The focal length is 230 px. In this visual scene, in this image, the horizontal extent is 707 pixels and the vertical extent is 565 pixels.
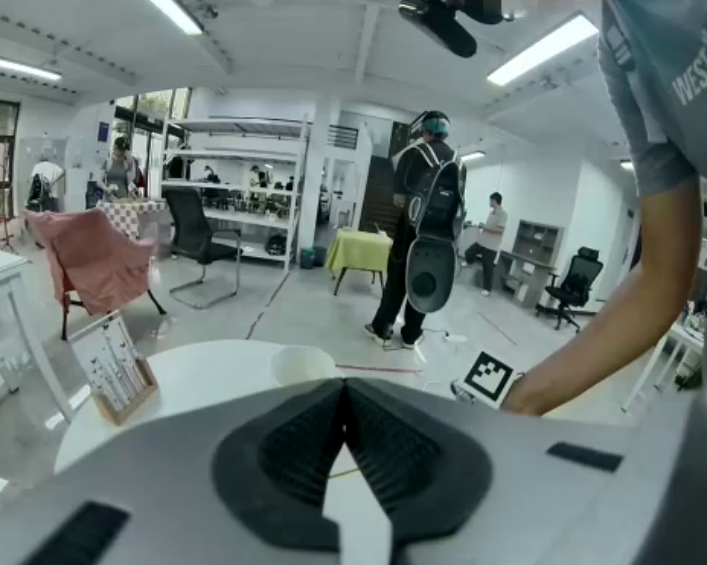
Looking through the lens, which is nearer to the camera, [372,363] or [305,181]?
[372,363]

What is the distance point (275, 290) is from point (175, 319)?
101.1 cm

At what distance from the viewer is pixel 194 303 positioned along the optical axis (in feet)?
5.569

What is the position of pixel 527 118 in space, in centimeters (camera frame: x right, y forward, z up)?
(266.0, 249.4, 242.3)

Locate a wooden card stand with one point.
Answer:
(113, 367)

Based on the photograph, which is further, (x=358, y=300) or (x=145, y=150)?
(x=145, y=150)

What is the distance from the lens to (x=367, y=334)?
1855 mm

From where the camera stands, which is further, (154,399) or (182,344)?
(182,344)

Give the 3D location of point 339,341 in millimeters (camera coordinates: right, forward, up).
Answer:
(-106, 1689, -447)

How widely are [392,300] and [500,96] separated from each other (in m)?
3.301

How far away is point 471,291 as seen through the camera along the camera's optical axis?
11.157 ft

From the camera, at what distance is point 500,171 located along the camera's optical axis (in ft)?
13.622

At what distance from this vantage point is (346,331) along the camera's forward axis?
72.79 inches

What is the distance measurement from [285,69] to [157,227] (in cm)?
286.3

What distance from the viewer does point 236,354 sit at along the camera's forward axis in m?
0.446

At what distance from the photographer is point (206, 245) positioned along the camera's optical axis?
1555mm

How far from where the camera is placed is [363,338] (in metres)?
1.795

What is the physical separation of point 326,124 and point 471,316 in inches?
125.60
